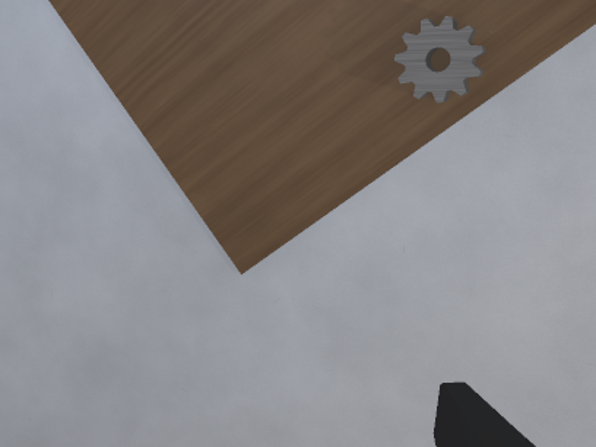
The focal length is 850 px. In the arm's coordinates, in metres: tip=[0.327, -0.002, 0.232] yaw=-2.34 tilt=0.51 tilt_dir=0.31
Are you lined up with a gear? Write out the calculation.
Gear: pixel (425, 50)
Going straight down, the gripper lands at: (416, 207)
Offset right in the image: about 0.005 m
Offset up in the image: about 0.077 m
Image right, in the arm's axes = (cos(yaw), sin(yaw)) = (cos(-2.34), sin(-2.34)) = (-0.696, -0.718)
Image up, in the arm's axes = (-sin(yaw), cos(yaw)) = (0.718, -0.696)
Move = offset right * image right + offset up * image up = 0.005 * (-0.696, -0.718) + 0.077 * (0.718, -0.696) = (0.052, -0.057) m
Goal = tip + move = (0.327, -0.002) + (0.052, -0.057) = (0.379, -0.059) m
Length of the move = sqrt(0.052^2 + (-0.057)^2) = 0.077 m
Lined up (within 0.02 m)? 0.077 >= 0.02, so no
